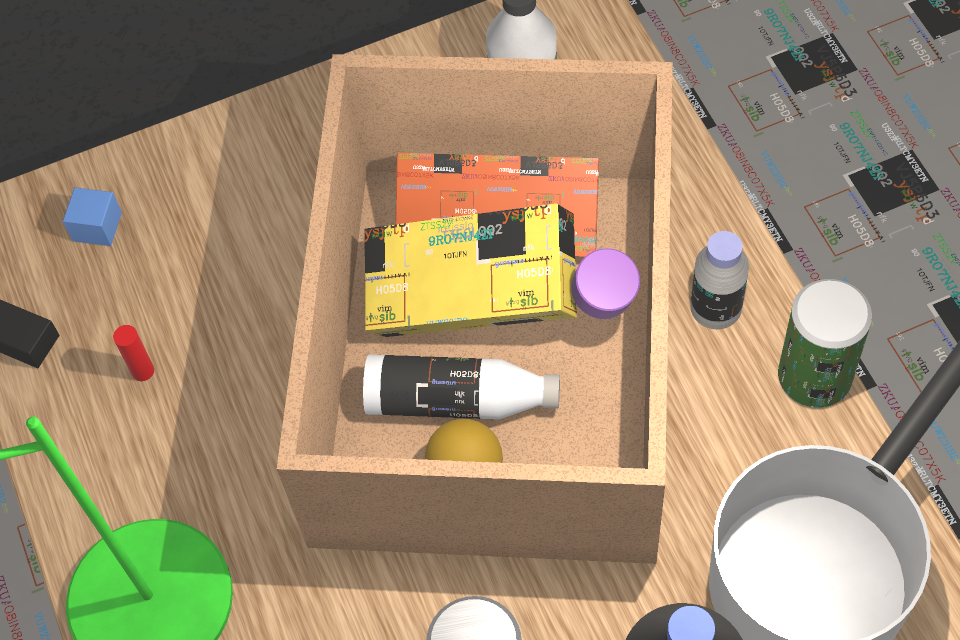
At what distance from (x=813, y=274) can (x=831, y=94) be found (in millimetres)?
307

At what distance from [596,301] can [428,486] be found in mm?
229

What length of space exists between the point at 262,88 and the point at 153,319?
275 millimetres

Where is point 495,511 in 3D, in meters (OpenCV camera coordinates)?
(0.012, 0.154, 1.367)

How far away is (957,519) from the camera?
2.166 metres

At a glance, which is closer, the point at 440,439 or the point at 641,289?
the point at 440,439

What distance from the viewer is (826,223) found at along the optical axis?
2385 mm

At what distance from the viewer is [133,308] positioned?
1593mm

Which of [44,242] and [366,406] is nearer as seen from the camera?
[366,406]

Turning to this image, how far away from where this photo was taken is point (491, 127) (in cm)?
157.0

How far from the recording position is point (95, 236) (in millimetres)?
1614

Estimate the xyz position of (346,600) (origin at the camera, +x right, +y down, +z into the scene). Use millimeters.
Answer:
(-113, 238, 1446)

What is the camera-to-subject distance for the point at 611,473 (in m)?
1.305

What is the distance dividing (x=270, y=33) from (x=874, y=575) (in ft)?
2.842

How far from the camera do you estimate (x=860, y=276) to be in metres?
2.342

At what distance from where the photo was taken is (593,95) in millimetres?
1516
